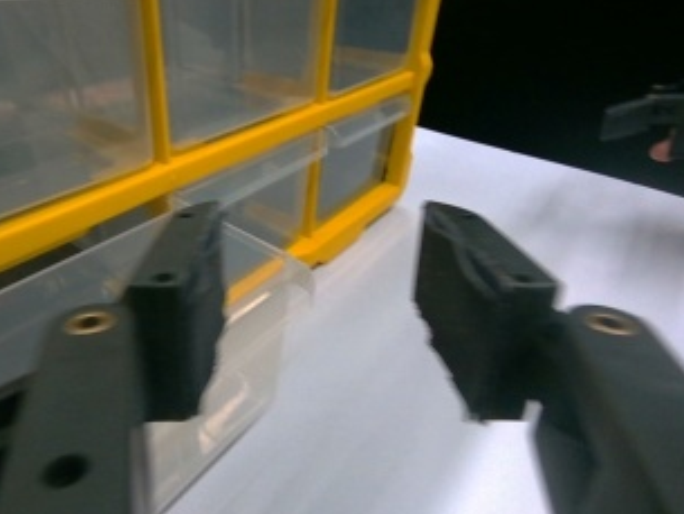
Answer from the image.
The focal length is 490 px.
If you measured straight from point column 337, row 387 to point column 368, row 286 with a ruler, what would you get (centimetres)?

The distance is about 10 centimeters.

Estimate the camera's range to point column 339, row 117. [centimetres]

That's 32 centimeters.

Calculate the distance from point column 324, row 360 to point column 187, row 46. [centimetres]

approx 18 centimeters

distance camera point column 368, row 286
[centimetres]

Estimated at 36 centimeters.

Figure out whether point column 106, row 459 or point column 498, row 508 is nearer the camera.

Looks like point column 106, row 459.

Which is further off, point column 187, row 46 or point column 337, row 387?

Point column 337, row 387, I'd say.

